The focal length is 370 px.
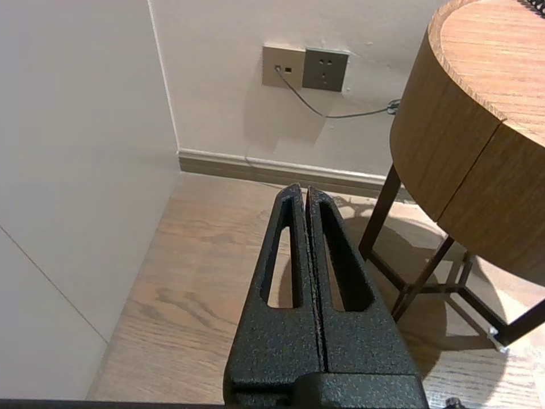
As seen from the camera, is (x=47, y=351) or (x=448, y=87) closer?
(x=448, y=87)

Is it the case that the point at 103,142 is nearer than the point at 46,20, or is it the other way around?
the point at 46,20

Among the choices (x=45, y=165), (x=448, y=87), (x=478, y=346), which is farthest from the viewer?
(x=478, y=346)

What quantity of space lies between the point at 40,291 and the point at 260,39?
0.577m

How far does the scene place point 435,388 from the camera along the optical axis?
69.3 cm

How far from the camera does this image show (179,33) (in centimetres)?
73.6

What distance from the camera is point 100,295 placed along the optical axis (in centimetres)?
66.3

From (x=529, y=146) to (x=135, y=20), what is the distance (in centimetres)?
65.0

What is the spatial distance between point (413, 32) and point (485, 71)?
34.3 centimetres

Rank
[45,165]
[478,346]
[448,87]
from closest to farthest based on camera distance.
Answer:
1. [448,87]
2. [45,165]
3. [478,346]

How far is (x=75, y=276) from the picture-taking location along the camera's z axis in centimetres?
58.4

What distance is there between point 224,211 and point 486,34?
66.7 centimetres

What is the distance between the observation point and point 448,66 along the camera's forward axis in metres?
0.370

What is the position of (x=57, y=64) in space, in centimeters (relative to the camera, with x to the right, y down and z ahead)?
(-28.5, -18.6, 48.6)

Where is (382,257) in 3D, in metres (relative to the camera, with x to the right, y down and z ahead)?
(0.264, 0.128, 0.885)

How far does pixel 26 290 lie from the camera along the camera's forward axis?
0.481m

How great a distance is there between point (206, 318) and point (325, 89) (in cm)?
53.7

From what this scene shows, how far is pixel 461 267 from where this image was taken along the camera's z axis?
857 mm

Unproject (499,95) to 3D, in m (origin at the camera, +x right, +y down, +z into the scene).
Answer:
(0.215, -0.103, 0.346)

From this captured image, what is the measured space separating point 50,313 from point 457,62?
62.1 centimetres

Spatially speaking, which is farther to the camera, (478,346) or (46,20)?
(478,346)

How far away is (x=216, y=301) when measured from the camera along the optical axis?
77.9 cm

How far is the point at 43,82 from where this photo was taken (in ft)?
1.526
